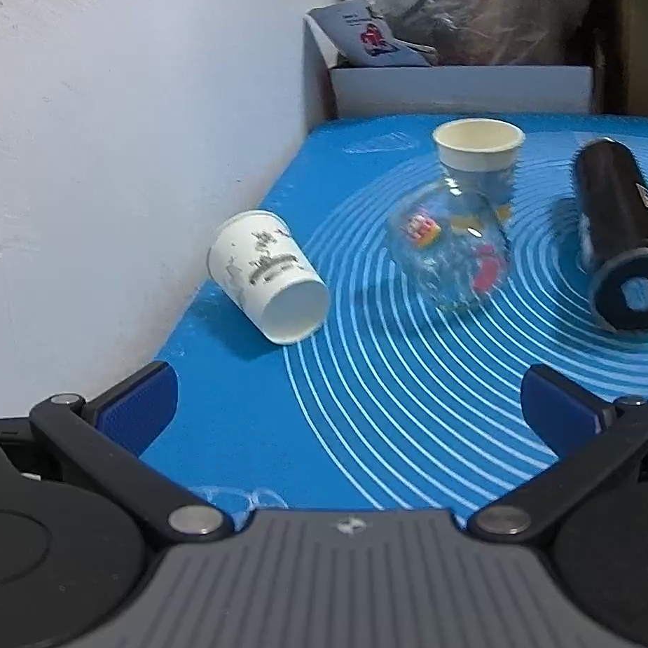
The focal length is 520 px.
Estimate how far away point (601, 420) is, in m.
0.095
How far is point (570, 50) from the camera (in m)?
0.667
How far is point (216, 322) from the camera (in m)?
0.373
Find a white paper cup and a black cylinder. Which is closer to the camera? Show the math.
White paper cup: at (254, 258), depth ≈ 33.6 cm
Black cylinder: at (636, 270), depth ≈ 28.1 cm
Depths: 28.1 < 33.6
Closer to the camera: black cylinder
